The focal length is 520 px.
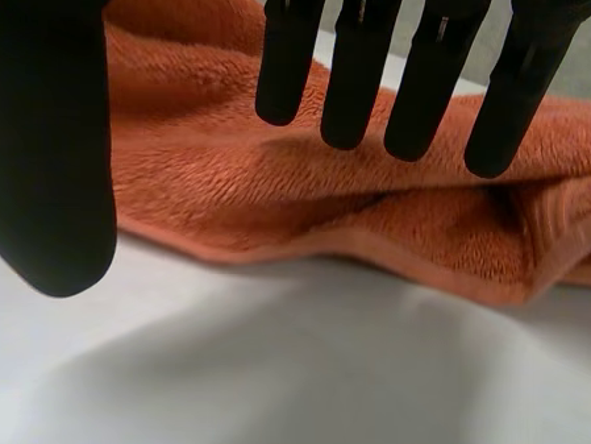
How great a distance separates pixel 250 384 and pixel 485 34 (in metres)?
0.601

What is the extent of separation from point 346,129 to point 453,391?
84 millimetres

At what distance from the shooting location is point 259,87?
15.4 centimetres

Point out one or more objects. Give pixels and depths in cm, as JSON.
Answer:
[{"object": "towel", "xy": [396, 200], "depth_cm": 19.7}]

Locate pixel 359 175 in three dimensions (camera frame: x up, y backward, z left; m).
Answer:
(0.016, -0.182, -0.022)

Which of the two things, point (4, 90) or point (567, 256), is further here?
point (567, 256)

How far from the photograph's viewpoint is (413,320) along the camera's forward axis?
17.7cm

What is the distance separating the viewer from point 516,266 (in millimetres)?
197

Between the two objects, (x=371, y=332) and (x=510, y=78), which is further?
(x=371, y=332)

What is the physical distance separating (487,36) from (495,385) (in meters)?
0.562

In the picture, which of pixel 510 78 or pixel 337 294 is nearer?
pixel 510 78

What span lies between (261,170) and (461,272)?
0.084 m

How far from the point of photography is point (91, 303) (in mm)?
155

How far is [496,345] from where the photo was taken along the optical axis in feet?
0.573

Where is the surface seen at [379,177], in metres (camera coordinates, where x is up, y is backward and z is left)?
(0.015, -0.183, -0.029)

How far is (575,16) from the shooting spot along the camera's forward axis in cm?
10.5

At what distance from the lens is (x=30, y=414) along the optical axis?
121mm

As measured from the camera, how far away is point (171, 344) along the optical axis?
0.483 feet
